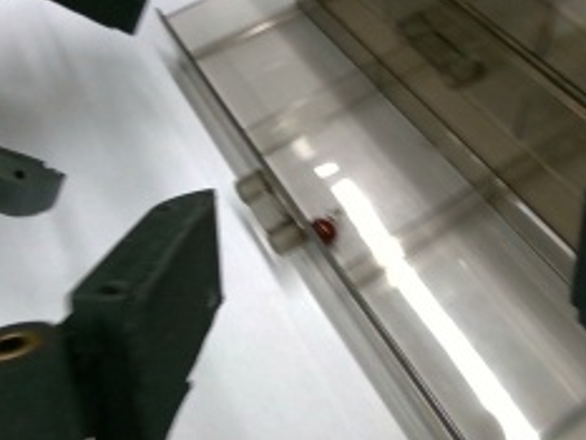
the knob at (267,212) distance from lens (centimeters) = 19.5
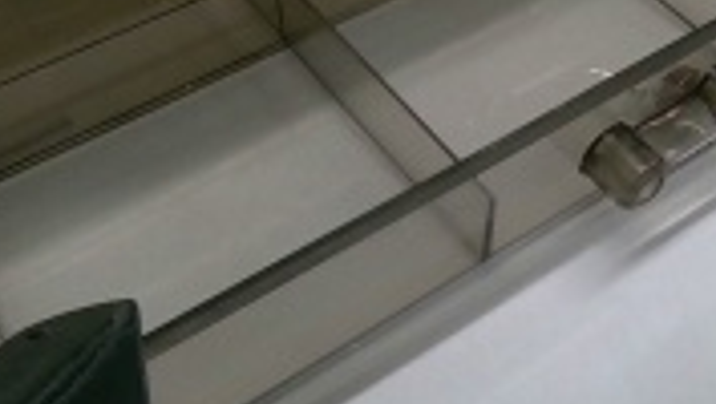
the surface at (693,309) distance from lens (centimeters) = 14.1
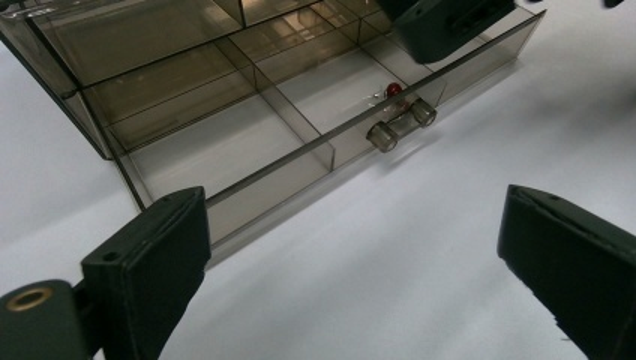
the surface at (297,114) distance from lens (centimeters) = 16.2
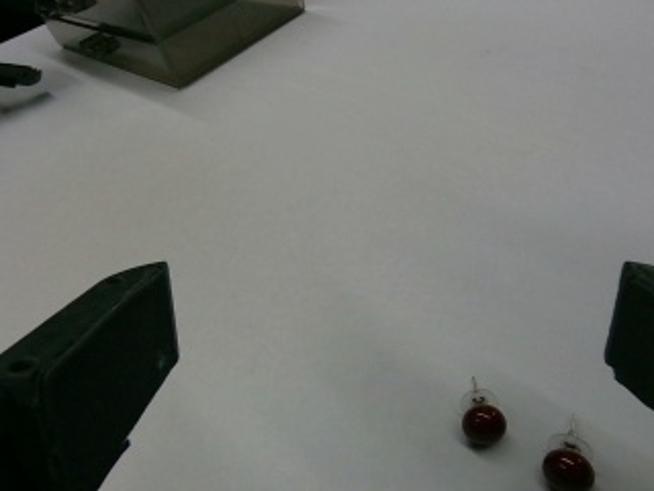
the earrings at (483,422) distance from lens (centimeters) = 11.7
